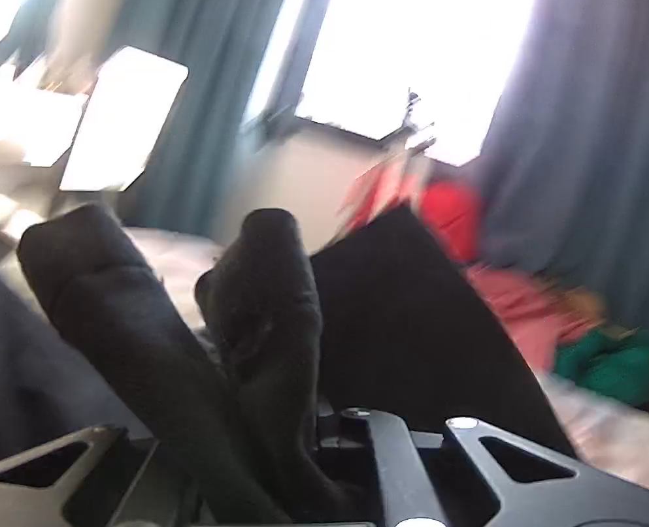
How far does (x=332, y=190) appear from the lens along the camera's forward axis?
5.871ft

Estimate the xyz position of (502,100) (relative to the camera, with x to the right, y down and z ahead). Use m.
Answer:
(0.603, -0.545, 1.496)

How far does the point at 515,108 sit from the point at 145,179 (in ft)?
4.605

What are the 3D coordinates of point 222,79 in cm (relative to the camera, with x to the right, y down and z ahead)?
(-38.0, -70.8, 174.9)

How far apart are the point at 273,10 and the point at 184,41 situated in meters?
0.405

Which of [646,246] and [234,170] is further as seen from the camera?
[234,170]

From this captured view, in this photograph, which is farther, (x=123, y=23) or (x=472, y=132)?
(x=123, y=23)

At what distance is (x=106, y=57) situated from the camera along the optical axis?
187.1cm

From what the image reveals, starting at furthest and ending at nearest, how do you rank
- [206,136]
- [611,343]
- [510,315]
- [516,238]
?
[206,136] > [516,238] > [510,315] > [611,343]

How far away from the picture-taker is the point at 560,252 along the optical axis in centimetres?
152.0

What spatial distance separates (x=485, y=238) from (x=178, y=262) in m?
1.194

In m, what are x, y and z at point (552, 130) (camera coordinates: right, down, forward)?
(0.774, -0.449, 1.476)

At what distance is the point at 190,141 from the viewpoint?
1790 millimetres

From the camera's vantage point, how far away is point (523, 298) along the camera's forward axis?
4.402 feet

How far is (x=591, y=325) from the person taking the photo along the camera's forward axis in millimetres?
1205

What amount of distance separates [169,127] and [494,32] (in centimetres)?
130.8

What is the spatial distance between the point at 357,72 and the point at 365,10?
0.271 m

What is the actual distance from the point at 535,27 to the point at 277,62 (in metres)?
1.002

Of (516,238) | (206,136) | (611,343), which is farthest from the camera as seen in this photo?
(206,136)

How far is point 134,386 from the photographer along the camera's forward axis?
0.072 metres

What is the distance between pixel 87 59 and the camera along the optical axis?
181.2 centimetres

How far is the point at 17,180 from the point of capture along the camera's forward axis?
5.499 ft

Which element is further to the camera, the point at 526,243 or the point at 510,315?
the point at 526,243
